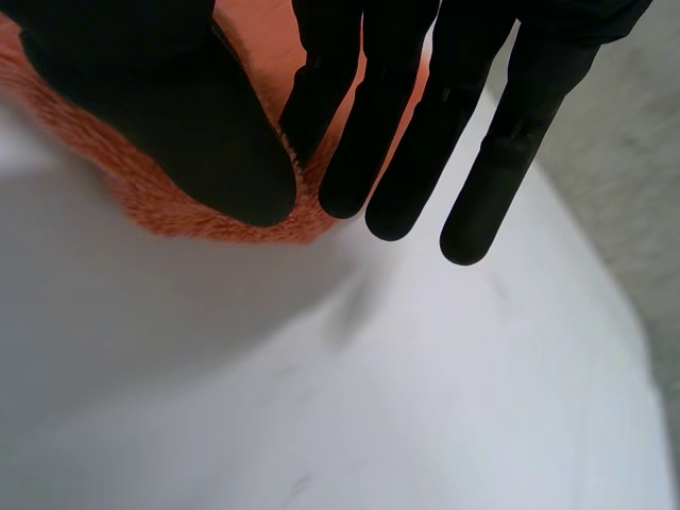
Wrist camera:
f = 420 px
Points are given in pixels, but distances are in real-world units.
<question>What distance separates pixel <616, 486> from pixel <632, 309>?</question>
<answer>A straight line from pixel <616, 486> to pixel <632, 309> would be 40.6 centimetres long.</answer>
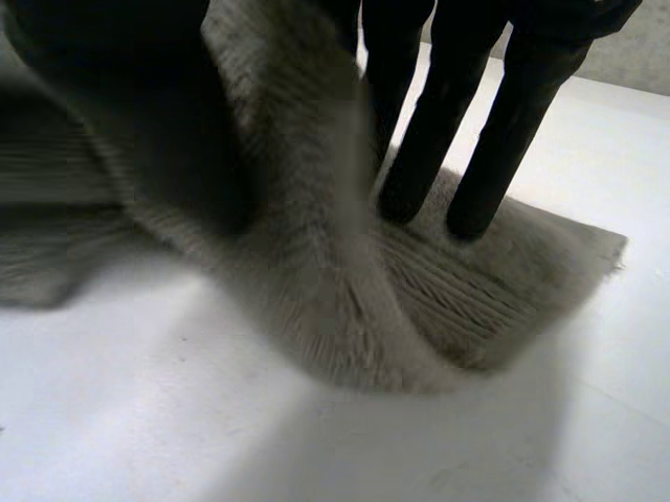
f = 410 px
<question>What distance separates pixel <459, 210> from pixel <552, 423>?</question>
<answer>A straight line from pixel <459, 210> to pixel <552, 423> would be 6.2 centimetres long.</answer>
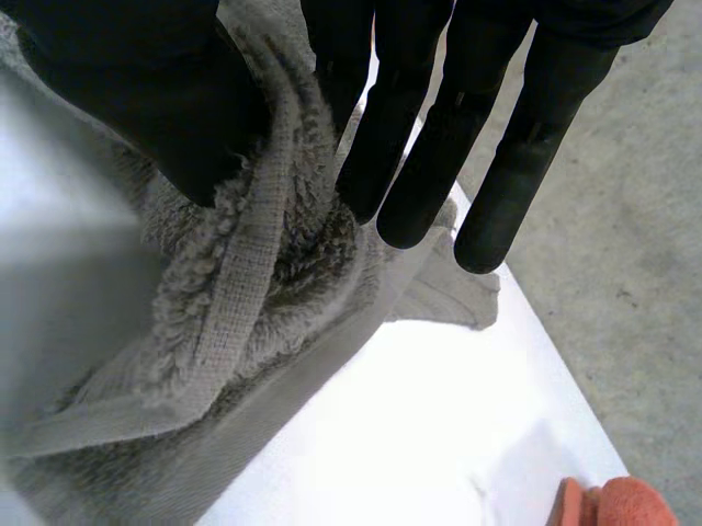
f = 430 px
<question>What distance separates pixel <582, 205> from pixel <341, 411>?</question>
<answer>A straight line from pixel <582, 205> to pixel <341, 411> would be 48.6 centimetres long.</answer>
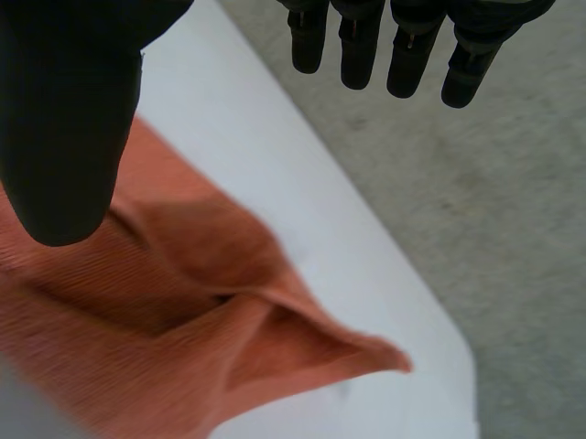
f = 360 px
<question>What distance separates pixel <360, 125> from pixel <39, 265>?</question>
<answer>A straight line from pixel <360, 125> to pixel <39, 265> would be 53.8 centimetres long.</answer>
